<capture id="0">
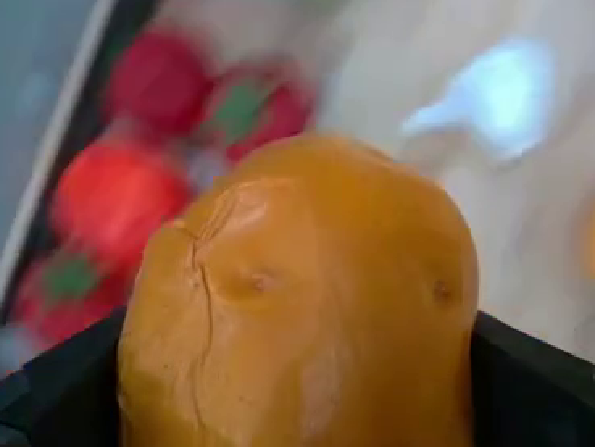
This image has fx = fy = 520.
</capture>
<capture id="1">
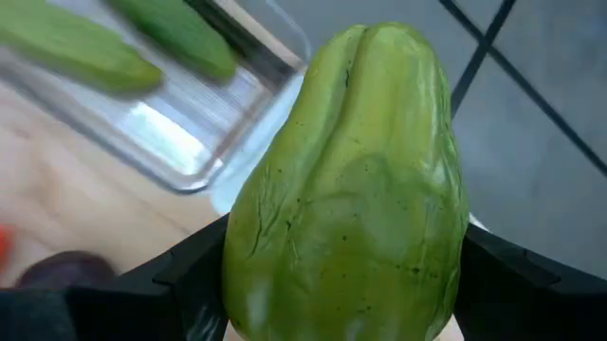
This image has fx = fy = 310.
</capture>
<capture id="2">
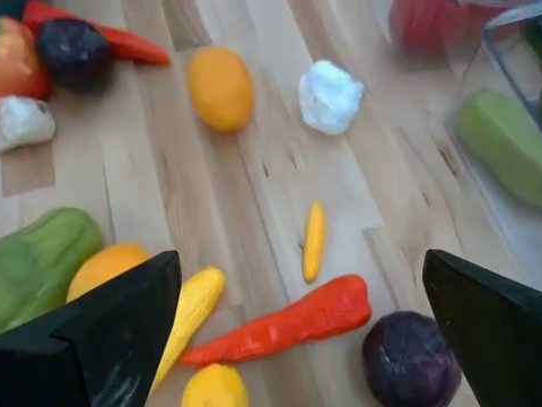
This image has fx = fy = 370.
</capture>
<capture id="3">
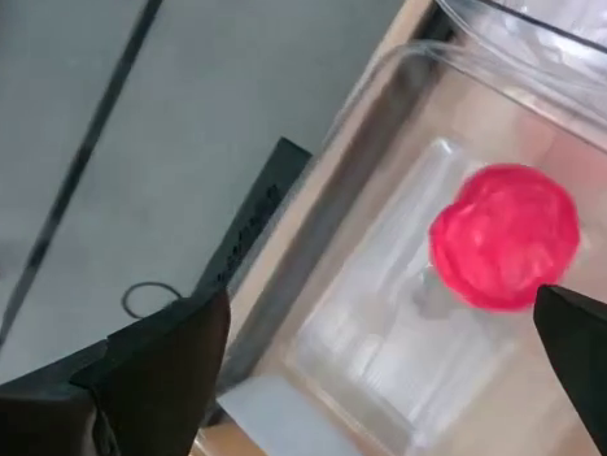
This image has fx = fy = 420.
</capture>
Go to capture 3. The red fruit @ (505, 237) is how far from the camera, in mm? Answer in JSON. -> {"answer_mm": 198}
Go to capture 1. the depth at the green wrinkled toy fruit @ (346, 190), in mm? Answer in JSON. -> {"answer_mm": 69}
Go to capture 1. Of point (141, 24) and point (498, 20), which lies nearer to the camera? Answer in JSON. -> {"answer": "point (141, 24)"}
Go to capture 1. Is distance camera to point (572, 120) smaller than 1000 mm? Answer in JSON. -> {"answer": false}
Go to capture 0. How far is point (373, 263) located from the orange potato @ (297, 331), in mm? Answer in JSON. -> {"answer_mm": 16}
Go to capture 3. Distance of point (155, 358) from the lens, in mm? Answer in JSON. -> {"answer_mm": 76}
